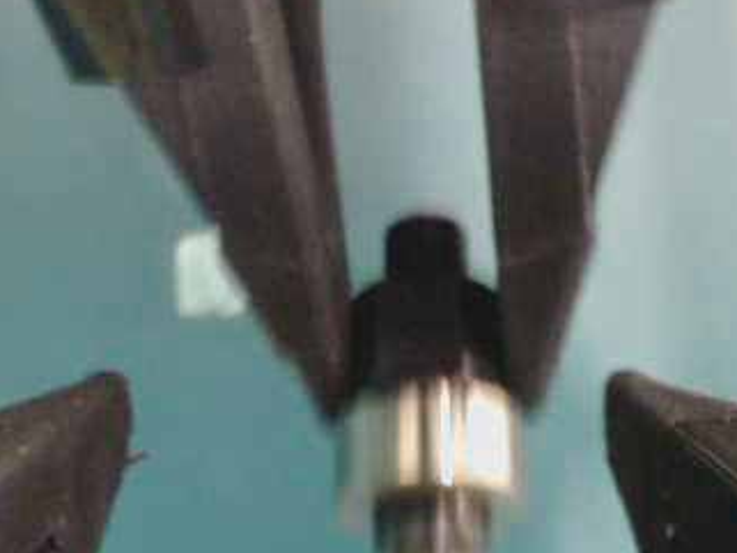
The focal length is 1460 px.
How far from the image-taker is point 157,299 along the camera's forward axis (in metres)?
0.251

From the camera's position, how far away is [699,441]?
120 mm

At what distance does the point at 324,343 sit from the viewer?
140 millimetres

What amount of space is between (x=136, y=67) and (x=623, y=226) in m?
0.146

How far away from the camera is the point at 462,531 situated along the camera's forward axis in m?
0.131

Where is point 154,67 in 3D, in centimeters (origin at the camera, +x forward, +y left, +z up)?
(12.5, 1.8, 1.8)

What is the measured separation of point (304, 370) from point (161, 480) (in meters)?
0.109

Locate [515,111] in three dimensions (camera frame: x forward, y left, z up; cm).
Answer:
(12.5, -1.3, 1.4)

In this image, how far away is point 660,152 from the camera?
261 millimetres

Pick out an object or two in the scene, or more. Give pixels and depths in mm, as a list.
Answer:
- washer (430,444): 133 mm

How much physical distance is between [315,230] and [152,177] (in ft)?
0.413

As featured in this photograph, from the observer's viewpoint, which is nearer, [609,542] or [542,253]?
[542,253]

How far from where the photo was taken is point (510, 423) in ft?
0.457

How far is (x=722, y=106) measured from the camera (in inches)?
10.36

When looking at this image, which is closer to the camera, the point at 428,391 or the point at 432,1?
the point at 428,391

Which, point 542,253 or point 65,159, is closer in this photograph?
point 542,253

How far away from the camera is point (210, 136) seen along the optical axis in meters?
0.129
